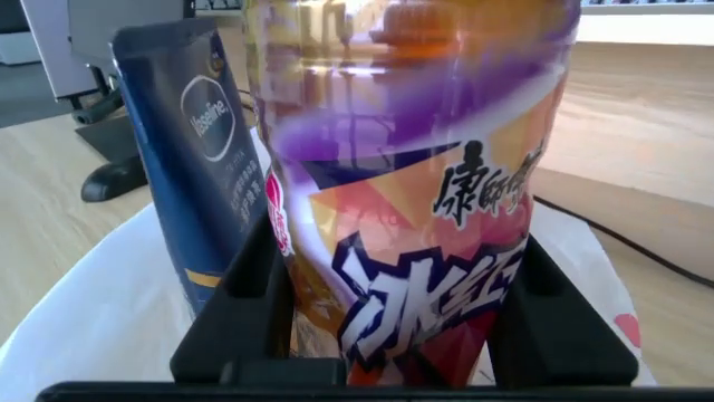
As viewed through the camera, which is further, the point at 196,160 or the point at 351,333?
the point at 196,160

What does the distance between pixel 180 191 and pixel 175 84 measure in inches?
1.37

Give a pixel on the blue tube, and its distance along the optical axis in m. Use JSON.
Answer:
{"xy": [196, 168], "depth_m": 0.125}

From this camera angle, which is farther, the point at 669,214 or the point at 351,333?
the point at 669,214

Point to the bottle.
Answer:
(413, 191)

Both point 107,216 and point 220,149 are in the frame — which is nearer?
point 220,149

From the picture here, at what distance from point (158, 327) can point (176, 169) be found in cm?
11.5

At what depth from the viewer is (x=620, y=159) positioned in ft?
1.23

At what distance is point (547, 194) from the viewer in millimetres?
383

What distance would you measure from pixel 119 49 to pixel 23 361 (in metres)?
0.12

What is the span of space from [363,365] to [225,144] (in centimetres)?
9.9

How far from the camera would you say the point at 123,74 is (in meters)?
0.10

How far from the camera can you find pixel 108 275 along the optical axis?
172mm

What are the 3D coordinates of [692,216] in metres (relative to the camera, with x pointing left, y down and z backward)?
(-0.315, 0.015, -0.337)

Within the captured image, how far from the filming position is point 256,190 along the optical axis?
0.543 ft

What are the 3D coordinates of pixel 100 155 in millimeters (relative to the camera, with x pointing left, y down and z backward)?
(446, -79, -635)

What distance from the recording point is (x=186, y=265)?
13.3cm

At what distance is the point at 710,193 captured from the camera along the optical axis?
1.116ft

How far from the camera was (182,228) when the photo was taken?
126 mm
